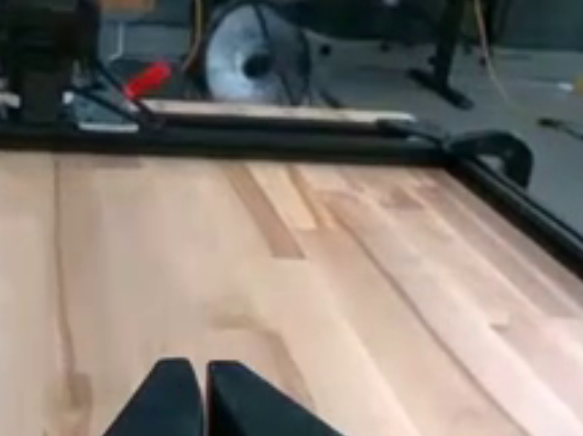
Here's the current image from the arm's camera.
Need depth of pixel (161, 282) from the camera. No need to be exact. -> Estimated at 21 inches.
I need to know which of pixel (386, 128) and pixel (134, 193) is farther from the camera. -> Pixel (386, 128) is farther.
Tell me the distance from the viewpoint to pixel (551, 14). No need to be exact. -> 205 inches from the camera.
What depth does the camera see pixel (47, 188) at? No need to be exact. -> Estimated at 26 inches.
Say the depth of pixel (519, 285). No need to be exact. -> Approximately 24 inches.
